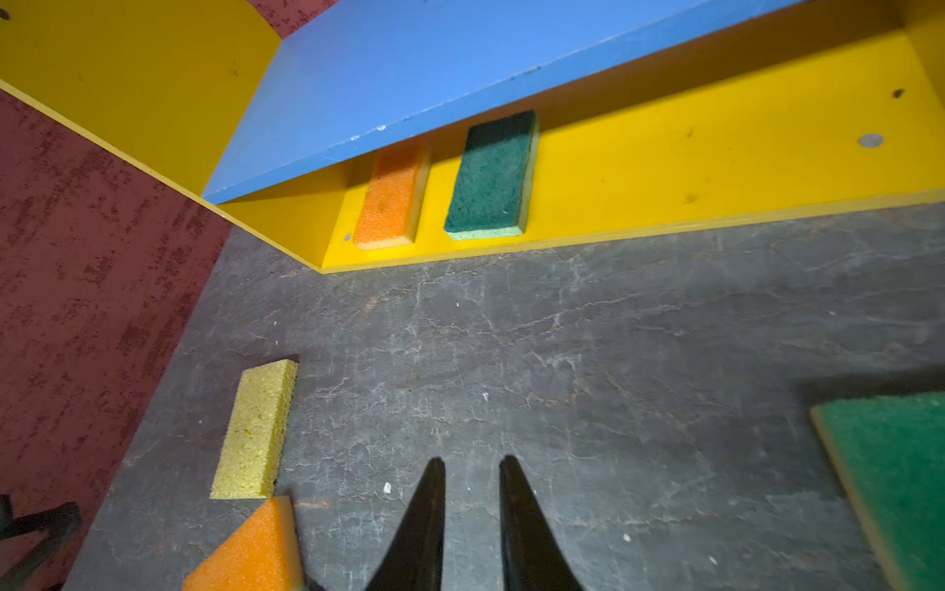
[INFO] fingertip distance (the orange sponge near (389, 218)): 11.0 inches
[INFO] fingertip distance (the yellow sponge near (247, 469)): 12.7 inches
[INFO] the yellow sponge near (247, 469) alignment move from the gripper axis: 8.1 inches left / 7.9 inches down
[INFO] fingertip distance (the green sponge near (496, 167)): 9.9 inches
